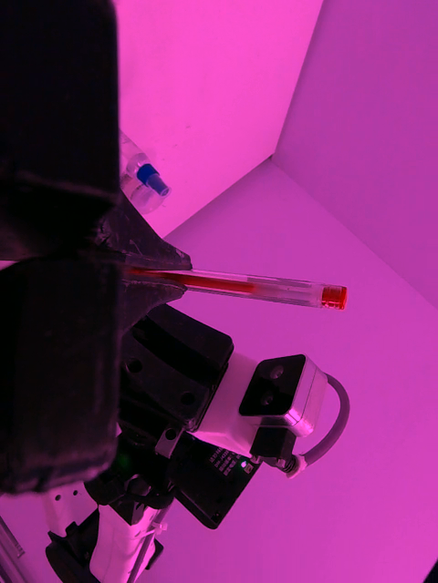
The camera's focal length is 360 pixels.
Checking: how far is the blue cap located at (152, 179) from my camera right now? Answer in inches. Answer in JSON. {"estimate_in": 16.1}
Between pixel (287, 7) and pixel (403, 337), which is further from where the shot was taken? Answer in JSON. {"estimate": "pixel (403, 337)"}
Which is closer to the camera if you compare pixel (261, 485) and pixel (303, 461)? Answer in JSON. {"estimate": "pixel (303, 461)"}
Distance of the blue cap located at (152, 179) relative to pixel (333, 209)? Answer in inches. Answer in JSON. {"estimate_in": 24.9}
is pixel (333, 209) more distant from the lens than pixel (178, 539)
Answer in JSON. {"estimate": true}
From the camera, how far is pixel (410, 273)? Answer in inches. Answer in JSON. {"estimate_in": 33.7}
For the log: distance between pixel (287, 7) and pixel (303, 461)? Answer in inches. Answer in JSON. {"estimate_in": 24.1}
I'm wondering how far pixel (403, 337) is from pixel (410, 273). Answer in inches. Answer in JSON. {"estimate_in": 6.1}
